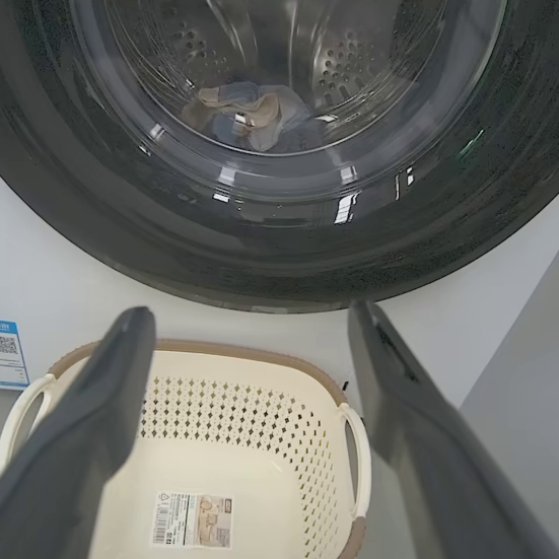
Operator: To push the washing machine @ column 142, row 132 off the farther of the photo's left and right edges, which side of it do I poke, right or left?
Robot: left
Operator: Does the washing machine @ column 142, row 132 fall inside the left half of the frame?
Robot: yes
